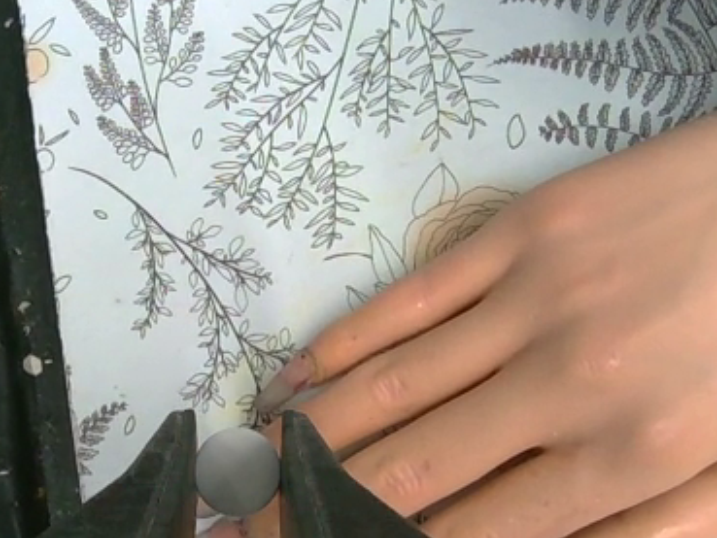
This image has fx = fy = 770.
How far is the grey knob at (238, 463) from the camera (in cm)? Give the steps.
Real size ≈ 1.6 cm
Opposite edges: (238, 428), (238, 517)
Size in the image = 517 - 428 = 89 px
Depth = focal length * real size / size in the image = 770 * 1.6 / 89 = 13.8 cm
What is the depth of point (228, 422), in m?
0.20
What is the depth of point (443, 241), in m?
0.20
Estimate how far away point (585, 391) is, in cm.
15.6
